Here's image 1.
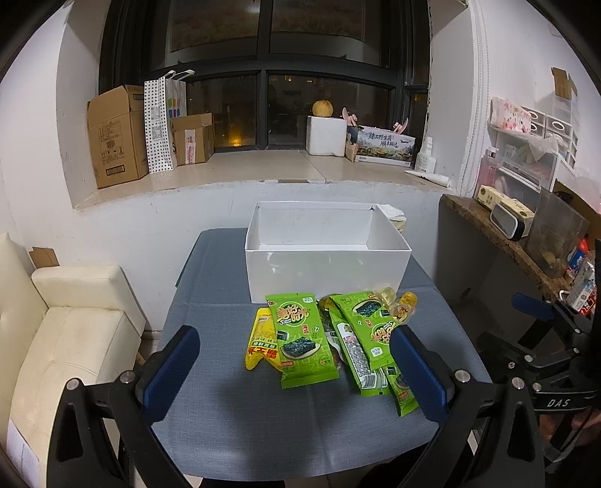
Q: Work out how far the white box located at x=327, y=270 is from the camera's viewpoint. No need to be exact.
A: 0.38 metres
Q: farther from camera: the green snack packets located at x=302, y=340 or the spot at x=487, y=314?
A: the spot at x=487, y=314
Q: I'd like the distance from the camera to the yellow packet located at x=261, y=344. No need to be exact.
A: 0.32 metres
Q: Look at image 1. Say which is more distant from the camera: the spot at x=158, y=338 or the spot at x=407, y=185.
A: the spot at x=158, y=338
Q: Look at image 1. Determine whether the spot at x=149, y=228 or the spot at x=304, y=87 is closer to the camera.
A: the spot at x=149, y=228
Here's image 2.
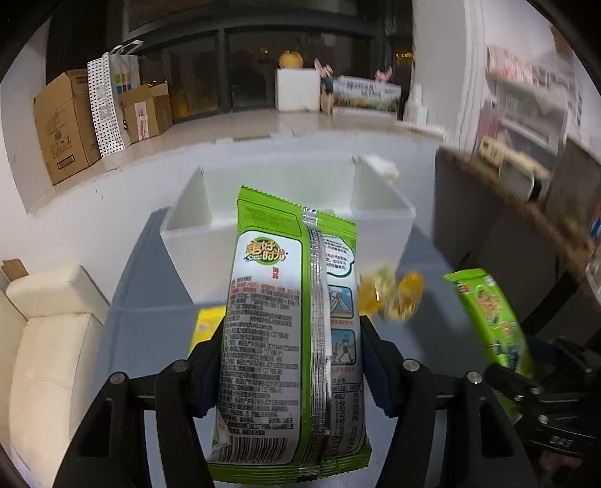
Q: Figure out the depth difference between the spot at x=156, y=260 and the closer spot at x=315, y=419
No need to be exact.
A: 0.28 metres
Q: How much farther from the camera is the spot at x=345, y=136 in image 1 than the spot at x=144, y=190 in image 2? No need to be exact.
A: 0.43 metres
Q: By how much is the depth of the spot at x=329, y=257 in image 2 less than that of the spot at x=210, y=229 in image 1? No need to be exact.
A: 0.53 metres
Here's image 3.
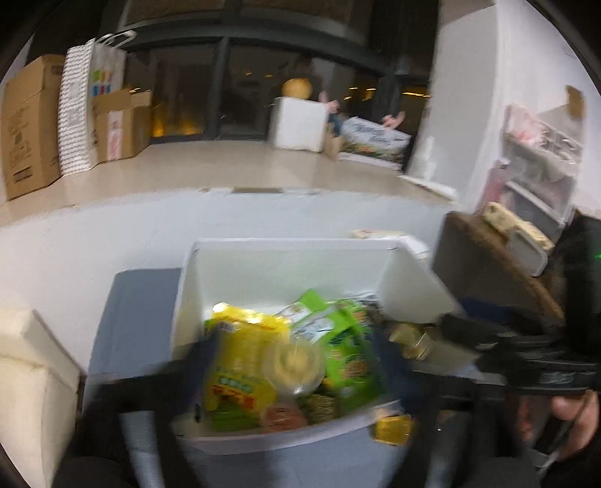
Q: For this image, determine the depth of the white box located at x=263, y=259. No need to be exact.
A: 0.28 metres
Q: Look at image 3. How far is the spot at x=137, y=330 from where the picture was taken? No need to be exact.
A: 0.25 metres
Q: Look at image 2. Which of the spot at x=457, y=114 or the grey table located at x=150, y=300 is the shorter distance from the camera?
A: the grey table located at x=150, y=300
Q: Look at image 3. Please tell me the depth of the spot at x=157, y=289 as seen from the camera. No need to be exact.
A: 0.32 metres
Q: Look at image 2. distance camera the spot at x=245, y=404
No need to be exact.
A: 0.07 metres
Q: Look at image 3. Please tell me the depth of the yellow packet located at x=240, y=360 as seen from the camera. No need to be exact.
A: 0.21 metres
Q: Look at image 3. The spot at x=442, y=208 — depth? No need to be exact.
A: 0.56 metres
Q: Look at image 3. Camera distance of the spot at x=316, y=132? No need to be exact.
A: 0.68 metres
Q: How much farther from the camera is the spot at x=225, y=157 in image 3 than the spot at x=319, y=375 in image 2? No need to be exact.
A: 0.44 metres
